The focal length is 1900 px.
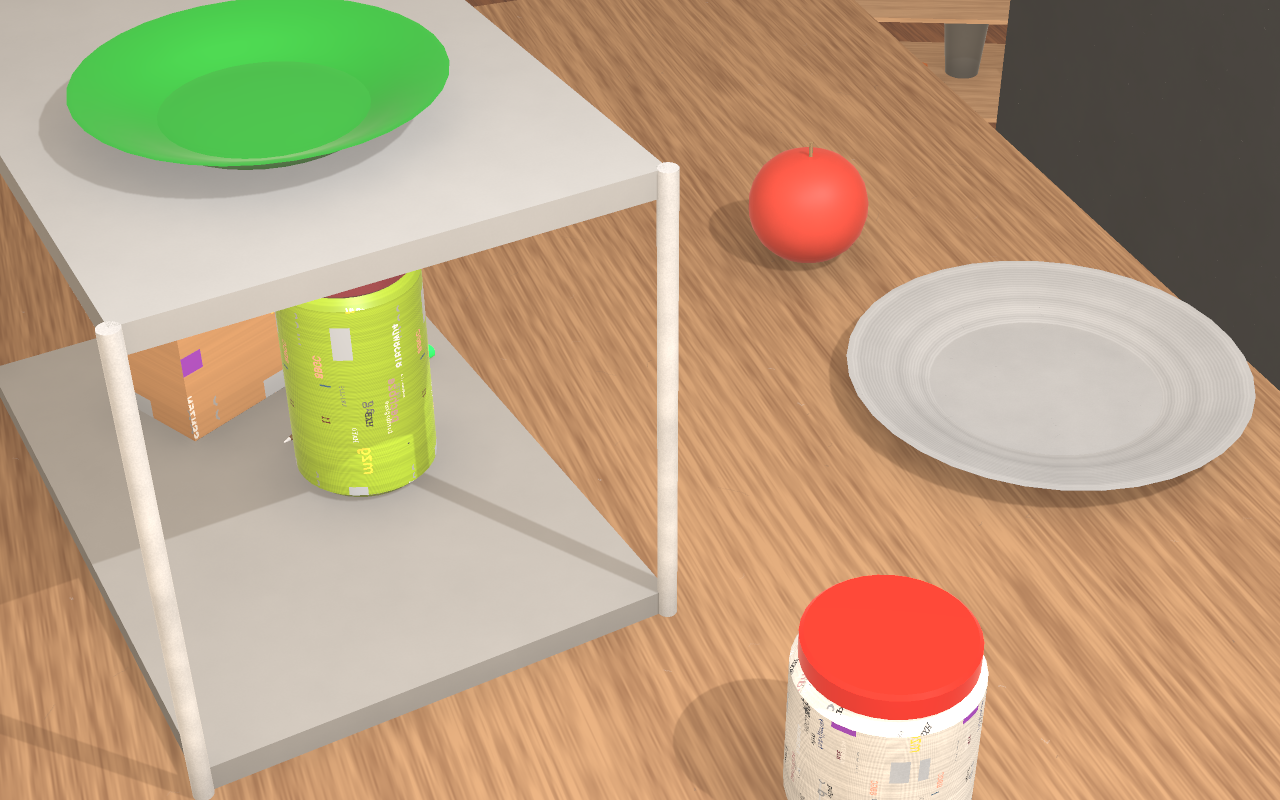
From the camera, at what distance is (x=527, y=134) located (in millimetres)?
871

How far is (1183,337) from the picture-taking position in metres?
1.18

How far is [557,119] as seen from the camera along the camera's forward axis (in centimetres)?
88.3

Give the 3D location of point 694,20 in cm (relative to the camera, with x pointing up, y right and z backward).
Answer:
(31.9, 4.6, -159.5)

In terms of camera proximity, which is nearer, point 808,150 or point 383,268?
point 383,268

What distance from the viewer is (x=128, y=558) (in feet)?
3.33

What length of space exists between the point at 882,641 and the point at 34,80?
0.48 meters

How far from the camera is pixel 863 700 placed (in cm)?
81.0

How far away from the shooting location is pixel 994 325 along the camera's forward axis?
1209 mm

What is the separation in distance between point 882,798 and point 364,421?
354 mm

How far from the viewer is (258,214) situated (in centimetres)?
81.4

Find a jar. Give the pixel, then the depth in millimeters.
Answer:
[360,387], 1005 millimeters

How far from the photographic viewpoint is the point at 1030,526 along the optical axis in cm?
105.3

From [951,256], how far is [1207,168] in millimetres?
393

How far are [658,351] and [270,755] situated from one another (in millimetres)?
268

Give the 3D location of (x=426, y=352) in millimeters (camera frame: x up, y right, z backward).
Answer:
(26, -116, -1034)

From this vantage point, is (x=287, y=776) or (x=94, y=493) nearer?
(x=287, y=776)

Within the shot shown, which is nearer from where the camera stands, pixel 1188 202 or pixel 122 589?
pixel 122 589
